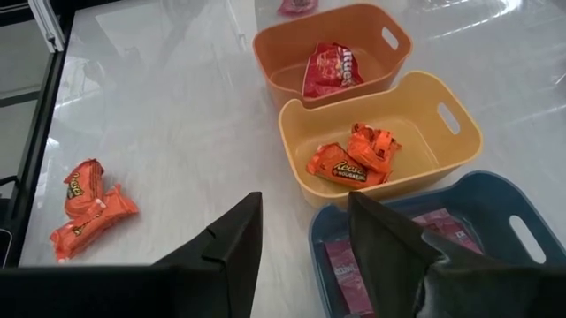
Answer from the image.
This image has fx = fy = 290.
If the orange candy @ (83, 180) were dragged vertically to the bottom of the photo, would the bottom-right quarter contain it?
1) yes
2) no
2) no
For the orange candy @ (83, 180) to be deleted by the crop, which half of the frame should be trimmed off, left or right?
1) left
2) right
1) left
